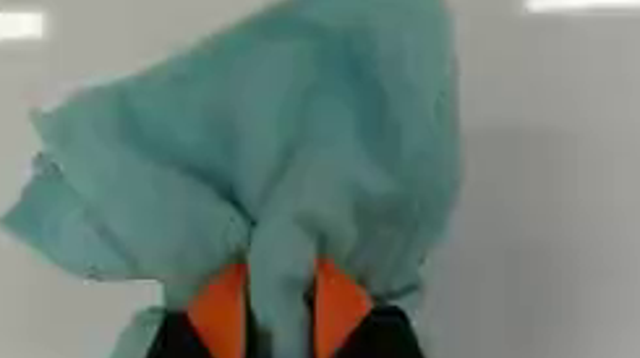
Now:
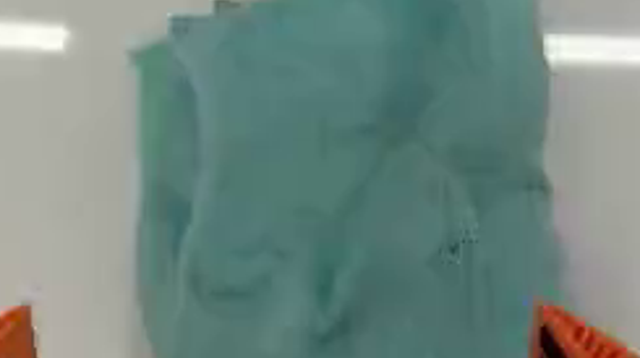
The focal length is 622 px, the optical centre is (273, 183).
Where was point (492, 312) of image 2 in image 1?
out of view
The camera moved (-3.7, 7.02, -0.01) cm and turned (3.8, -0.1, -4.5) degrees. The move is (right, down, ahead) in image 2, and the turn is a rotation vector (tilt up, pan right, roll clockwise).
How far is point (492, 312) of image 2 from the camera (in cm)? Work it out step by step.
Same point in image 1: out of view, so can't triangulate
Depth by eye: about 25.3 cm
